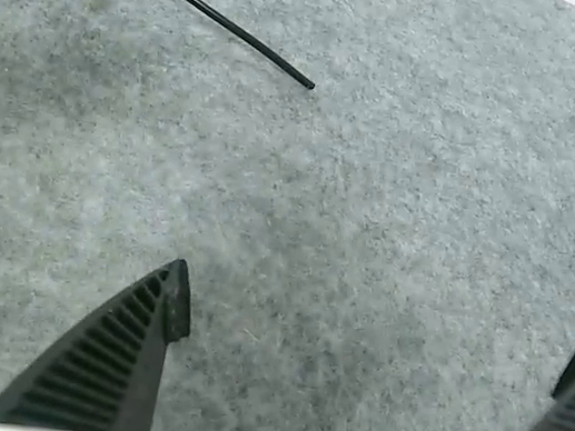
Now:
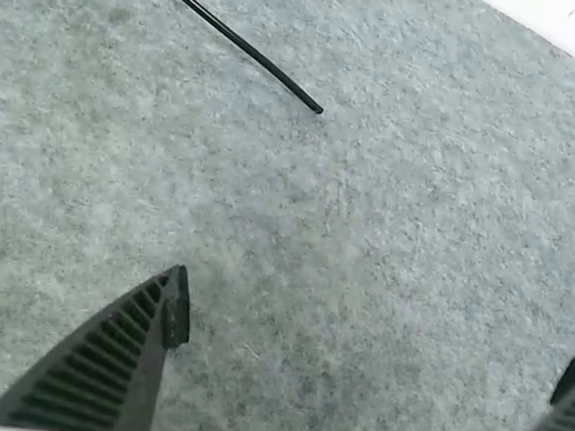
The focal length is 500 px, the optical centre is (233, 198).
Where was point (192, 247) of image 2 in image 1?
[186, 234]
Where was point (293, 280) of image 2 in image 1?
[290, 261]
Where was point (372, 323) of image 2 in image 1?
[373, 298]
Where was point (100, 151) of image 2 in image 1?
[88, 144]
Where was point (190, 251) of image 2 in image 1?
[184, 239]
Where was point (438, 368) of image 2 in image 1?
[443, 338]
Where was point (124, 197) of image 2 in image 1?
[114, 189]
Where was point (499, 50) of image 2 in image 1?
[500, 7]
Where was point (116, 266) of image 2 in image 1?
[110, 259]
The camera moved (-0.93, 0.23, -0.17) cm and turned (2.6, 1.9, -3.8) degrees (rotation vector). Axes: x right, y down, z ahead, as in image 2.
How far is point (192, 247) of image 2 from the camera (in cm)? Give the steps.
In image 1: (186, 234)
Lens distortion: small
Corrected for the turn = (186, 234) rotated by (-2.6, -1.9, 3.8) degrees = (166, 253)
Disparity in x = 166 - 192 = -26 px
Pixels from centre = 166 - 233 = -67 px
Depth = (focal length * move right - pixels from centre * move ahead) / disparity = (500 * (-0.93) - (-67) * (-0.17)) / (-26) = (-465 - 11.39) / (-26) = -476.39 / (-26) = 18.3 cm
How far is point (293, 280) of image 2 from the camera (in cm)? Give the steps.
In image 1: (290, 261)
Lens distortion: small
Corrected for the turn = (290, 261) rotated by (-2.6, -1.9, 3.8) degrees = (269, 287)
Disparity in x = 269 - 293 = -24 px
Pixels from centre = 269 - 233 = 36 px
Depth = (focal length * move right - pixels from centre * move ahead) / disparity = (500 * (-0.93) - 36 * (-0.17)) / (-24) = (-465 - (-6.12)) / (-24) = -458.88 / (-24) = 19.1 cm
